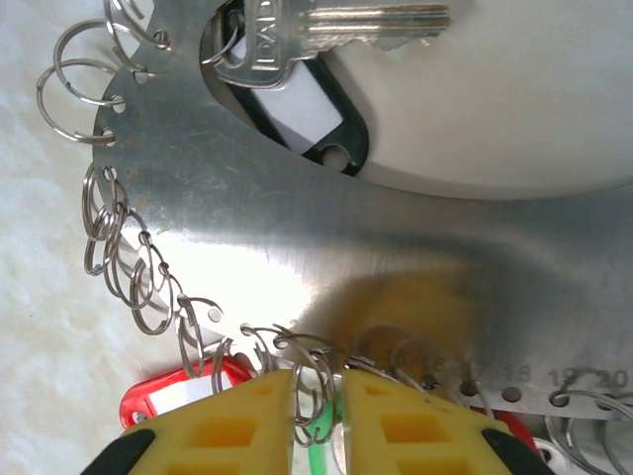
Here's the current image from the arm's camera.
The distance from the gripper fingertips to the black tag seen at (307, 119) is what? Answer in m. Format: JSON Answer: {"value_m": 0.065}
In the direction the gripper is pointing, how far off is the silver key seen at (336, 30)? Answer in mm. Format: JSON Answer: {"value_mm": 28}
